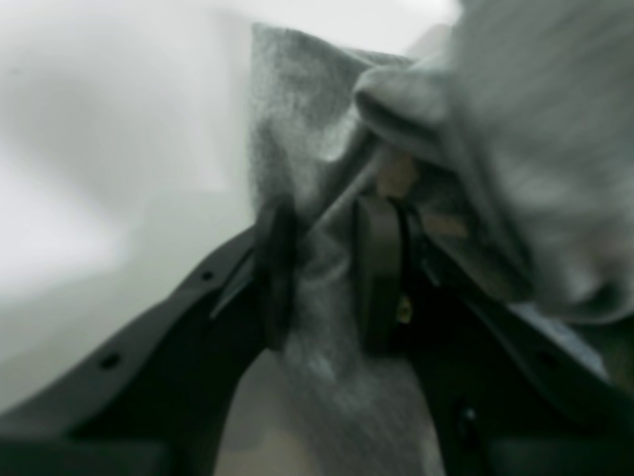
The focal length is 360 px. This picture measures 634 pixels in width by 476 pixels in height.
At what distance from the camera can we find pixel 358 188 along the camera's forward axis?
0.101 metres

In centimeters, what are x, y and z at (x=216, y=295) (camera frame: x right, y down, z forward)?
(-2.1, 1.2, 7.6)

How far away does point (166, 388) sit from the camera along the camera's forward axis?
0.063 metres

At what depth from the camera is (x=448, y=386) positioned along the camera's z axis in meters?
0.075

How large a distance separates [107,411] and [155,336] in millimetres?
14

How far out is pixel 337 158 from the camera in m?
0.099

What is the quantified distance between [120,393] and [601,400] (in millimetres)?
71

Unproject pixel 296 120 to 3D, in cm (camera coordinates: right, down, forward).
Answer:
(-0.5, -3.3, 10.1)

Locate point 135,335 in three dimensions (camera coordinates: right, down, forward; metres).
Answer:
(-0.031, 0.017, 0.063)

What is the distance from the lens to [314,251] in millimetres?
100

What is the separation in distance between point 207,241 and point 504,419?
0.093m

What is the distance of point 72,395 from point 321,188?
0.230ft

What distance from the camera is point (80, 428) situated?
0.048m

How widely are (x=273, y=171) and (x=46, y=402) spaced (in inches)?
2.83

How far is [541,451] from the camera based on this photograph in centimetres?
4.2

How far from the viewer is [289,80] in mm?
101

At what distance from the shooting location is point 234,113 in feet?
0.395
